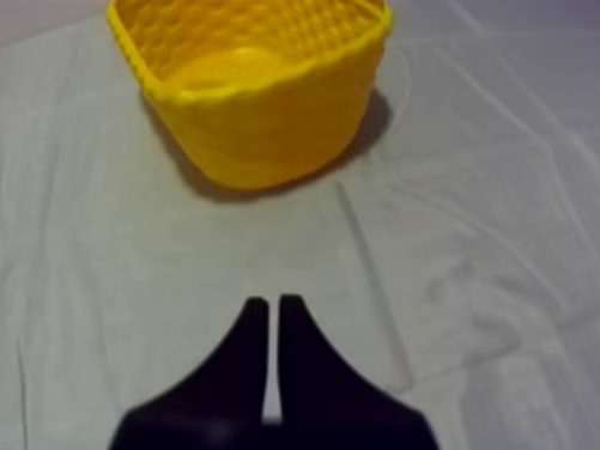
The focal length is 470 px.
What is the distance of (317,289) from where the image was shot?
29.2 cm

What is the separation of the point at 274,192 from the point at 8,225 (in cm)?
22.4

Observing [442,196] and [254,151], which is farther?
[442,196]

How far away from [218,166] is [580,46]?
1.518 feet

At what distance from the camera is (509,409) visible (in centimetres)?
23.7

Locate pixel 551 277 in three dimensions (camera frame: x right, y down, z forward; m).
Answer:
(0.175, 0.036, 0.289)

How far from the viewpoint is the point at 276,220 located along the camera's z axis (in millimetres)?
324

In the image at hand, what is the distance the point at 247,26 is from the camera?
435 mm

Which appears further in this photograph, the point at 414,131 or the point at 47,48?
the point at 47,48

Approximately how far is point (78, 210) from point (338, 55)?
229 millimetres

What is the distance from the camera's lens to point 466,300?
28.2cm

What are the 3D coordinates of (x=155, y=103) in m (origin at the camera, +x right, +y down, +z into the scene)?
(-0.088, -0.074, 0.266)

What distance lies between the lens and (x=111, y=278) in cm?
30.1

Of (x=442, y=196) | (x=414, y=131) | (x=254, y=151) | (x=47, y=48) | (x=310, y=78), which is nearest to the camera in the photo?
(x=310, y=78)

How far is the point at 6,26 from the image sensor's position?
1.674 feet

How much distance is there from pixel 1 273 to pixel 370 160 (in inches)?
11.87

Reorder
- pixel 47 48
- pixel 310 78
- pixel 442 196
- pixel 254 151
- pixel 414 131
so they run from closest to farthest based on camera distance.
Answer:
pixel 310 78, pixel 254 151, pixel 442 196, pixel 414 131, pixel 47 48

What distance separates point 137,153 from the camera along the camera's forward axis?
37.1 centimetres

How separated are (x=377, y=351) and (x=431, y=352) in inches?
1.29

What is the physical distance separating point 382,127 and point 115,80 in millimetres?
275

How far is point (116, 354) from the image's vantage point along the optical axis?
26.7 cm

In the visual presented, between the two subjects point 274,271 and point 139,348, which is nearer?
point 139,348

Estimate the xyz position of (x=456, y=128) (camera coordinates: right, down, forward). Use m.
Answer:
(0.134, -0.082, 0.375)
